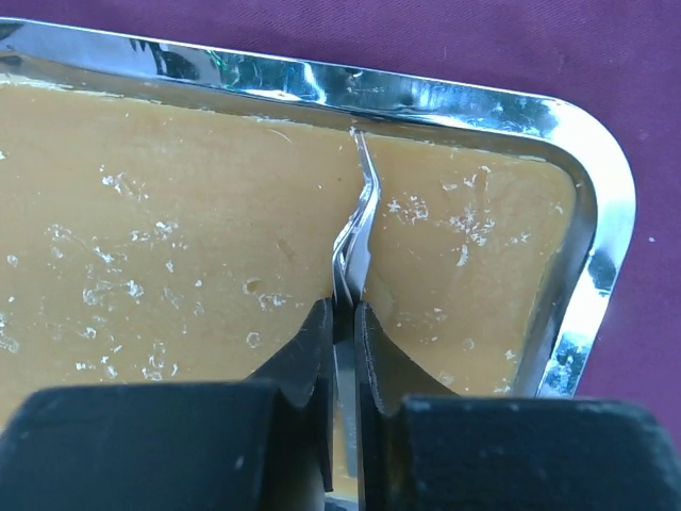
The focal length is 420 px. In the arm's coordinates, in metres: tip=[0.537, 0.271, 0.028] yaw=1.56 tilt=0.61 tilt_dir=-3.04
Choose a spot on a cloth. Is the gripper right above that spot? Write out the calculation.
Cloth: pixel (607, 55)
Spot straight below the gripper: (346, 307)
Gap right in the picture ≈ 0.078 m
Gap up in the picture ≈ 0.084 m
Picture right, in the arm's axes = (cos(yaw), sin(yaw)) = (cos(1.56), sin(1.56)) = (0.011, 1.000)
Picture up, in the arm's axes = (-sin(yaw), cos(yaw)) = (-1.000, 0.011)
Move = gap right × picture right + gap up × picture up = 0.078 × (0.011, 1.000) + 0.084 × (-1.000, 0.011) = (-0.083, 0.079) m
New position = tip + move = (0.537, 0.271) + (-0.083, 0.079) = (0.454, 0.350) m
Distance to move = √((-0.083)² + 0.079²) = 0.115 m
Lined up (within 0.02 m)? 0.115 ≥ 0.02, so no
